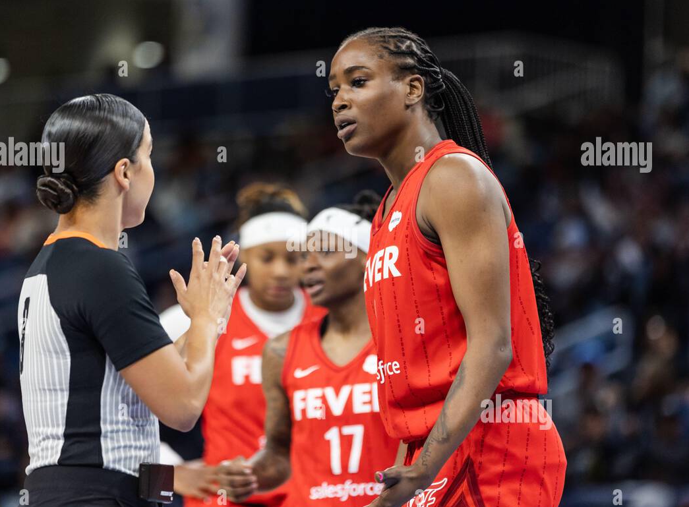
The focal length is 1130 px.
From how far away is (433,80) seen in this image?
326 centimetres

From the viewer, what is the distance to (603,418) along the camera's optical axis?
8389mm

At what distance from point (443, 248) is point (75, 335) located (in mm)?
959

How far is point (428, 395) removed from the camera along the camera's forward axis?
118 inches

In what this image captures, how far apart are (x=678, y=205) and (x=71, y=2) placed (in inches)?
406

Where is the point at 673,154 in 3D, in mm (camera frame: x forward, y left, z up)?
(11069, -3211, 965)

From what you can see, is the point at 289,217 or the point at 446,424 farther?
the point at 289,217

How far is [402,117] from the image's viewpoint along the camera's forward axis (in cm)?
318

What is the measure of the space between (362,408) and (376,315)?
1.13 m

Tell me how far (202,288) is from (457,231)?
27.4 inches

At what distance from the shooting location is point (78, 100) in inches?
117

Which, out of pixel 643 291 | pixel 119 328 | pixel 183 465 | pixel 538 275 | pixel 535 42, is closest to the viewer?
pixel 119 328

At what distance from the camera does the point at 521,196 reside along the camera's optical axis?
1143 cm

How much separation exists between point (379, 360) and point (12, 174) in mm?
10950

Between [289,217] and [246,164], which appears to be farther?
[246,164]

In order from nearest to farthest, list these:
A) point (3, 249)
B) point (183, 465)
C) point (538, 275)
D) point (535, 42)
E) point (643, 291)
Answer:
point (538, 275) < point (183, 465) < point (643, 291) < point (3, 249) < point (535, 42)

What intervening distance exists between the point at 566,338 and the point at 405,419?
6731mm

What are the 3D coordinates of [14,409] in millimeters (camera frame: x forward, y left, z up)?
(9782, 2894, -1363)

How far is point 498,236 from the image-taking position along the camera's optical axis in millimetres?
2845

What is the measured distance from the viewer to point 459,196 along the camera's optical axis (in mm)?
2871

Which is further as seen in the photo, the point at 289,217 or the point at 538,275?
the point at 289,217

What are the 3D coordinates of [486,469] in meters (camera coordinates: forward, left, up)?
(2.94, -0.37, -0.56)

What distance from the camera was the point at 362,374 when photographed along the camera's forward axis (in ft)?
13.9
